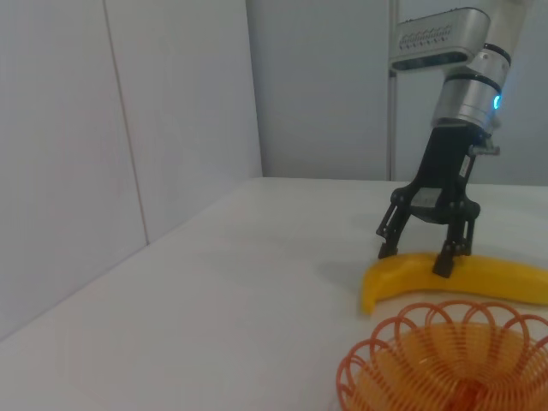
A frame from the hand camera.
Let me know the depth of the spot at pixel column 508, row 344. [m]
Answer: 0.379
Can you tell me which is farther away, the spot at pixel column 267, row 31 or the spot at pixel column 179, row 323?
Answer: spot at pixel column 267, row 31
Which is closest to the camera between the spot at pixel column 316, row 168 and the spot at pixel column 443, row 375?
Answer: spot at pixel column 443, row 375
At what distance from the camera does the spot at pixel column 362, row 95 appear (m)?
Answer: 0.843
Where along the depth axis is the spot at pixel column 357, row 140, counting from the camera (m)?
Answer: 0.871
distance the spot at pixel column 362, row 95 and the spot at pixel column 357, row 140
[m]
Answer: 0.075
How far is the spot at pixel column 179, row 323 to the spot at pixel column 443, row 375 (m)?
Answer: 0.241
